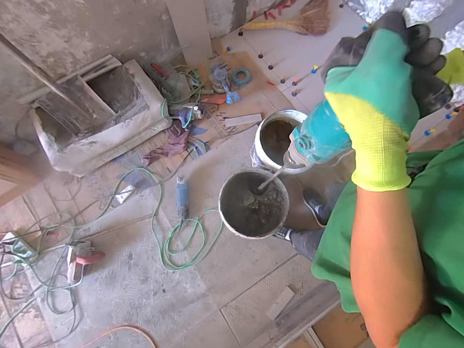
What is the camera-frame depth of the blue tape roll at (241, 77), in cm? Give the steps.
Opposite edges: (231, 77), (251, 77)
Physical size across the view: about 13.5 cm
Size in pixels = 251 - 231 = 20 px
Focal length: about 220 px
Distance from the camera = focal length * physical size / size in pixels = 220 * 13.5 / 20 = 148.5 cm
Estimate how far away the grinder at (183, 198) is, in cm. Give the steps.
Opposite edges: (182, 176), (183, 220)
Physical size across the view: about 25.1 cm
Size in pixels = sqrt((183 - 182)^2 + (220 - 176)^2) = 44 px
Distance from the camera = focal length * physical size / size in pixels = 220 * 25.1 / 44 = 125.5 cm
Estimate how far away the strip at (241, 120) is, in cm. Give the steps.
Opposite edges: (224, 123), (261, 117)
Physical size across the view: about 24.7 cm
Size in pixels = sqrt((261 - 224)^2 + (123 - 117)^2) = 37 px
Distance from the camera = focal length * physical size / size in pixels = 220 * 24.7 / 37 = 146.9 cm
